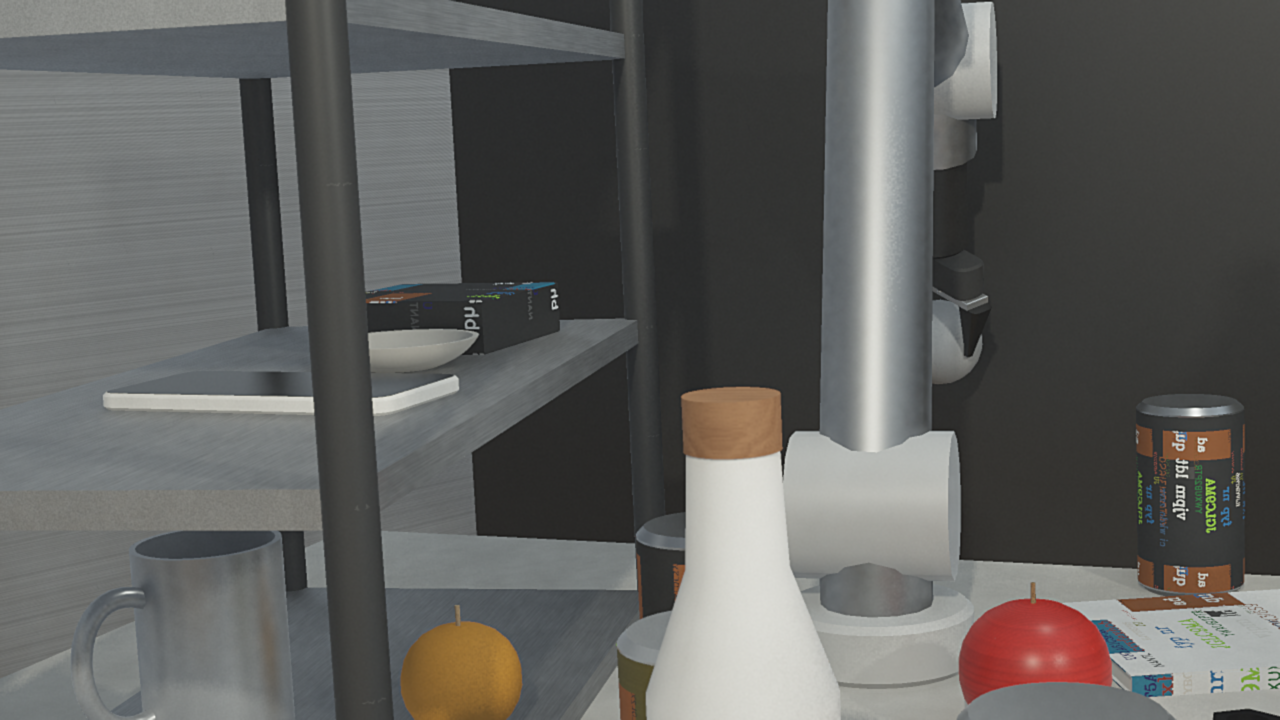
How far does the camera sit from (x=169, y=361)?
1.016 meters

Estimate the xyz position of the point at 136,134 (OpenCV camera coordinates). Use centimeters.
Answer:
(-87.2, -39.1, 308.7)

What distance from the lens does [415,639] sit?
106.4cm

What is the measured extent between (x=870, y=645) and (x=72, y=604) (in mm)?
2370

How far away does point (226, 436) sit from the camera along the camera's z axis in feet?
2.452

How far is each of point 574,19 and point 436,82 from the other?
202.5 cm

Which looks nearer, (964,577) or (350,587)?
(350,587)

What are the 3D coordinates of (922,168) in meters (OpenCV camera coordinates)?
(0.163, -0.111, 1.029)

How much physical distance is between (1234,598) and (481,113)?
32.16 inches

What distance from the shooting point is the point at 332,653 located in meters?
0.626

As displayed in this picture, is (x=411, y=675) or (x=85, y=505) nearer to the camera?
(x=85, y=505)

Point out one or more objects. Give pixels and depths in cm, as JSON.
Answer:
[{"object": "phone", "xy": [269, 392], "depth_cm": 81.3}, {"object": "bowl", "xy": [416, 354], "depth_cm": 90.4}]

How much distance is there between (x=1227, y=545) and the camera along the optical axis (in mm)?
1120

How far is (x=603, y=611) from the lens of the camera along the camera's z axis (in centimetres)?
110.6

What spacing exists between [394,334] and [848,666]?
0.308 metres

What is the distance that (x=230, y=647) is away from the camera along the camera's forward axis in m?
0.844

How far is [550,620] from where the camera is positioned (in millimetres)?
1091

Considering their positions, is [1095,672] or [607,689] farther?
[607,689]
